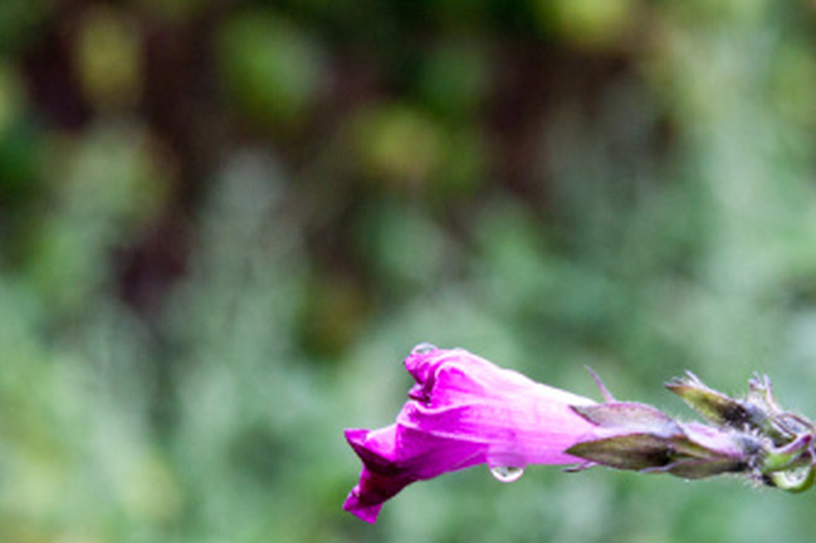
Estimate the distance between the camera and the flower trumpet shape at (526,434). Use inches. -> I'd estimate 11.0 inches.
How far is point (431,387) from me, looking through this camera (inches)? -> I'd estimate 10.9 inches.
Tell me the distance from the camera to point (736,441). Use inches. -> Depth: 10.6 inches.
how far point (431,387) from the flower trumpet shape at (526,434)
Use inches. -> Somewhere around 0.5 inches.
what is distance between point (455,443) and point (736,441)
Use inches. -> Approximately 1.4 inches.
